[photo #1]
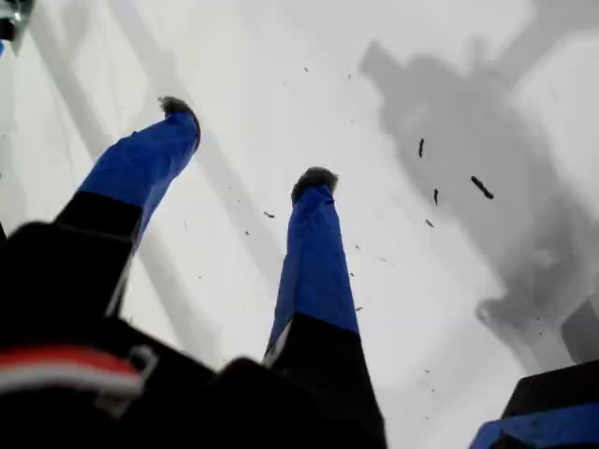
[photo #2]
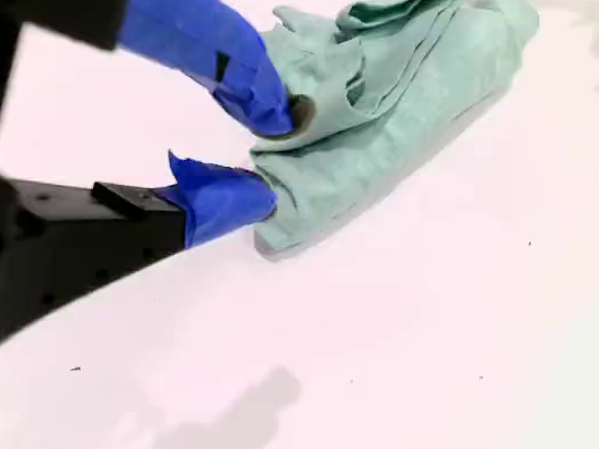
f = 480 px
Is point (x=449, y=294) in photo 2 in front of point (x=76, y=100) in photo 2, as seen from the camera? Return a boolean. true
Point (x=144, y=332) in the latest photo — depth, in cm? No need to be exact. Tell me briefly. Somewhere near 28 cm.
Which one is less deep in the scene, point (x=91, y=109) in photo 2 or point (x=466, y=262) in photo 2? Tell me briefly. Point (x=466, y=262) in photo 2 is the nearer one.
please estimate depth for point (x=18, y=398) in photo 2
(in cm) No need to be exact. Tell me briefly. The camera is 28 cm from point (x=18, y=398) in photo 2.
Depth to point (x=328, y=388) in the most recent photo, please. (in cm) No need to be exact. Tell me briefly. 24 cm, roughly.
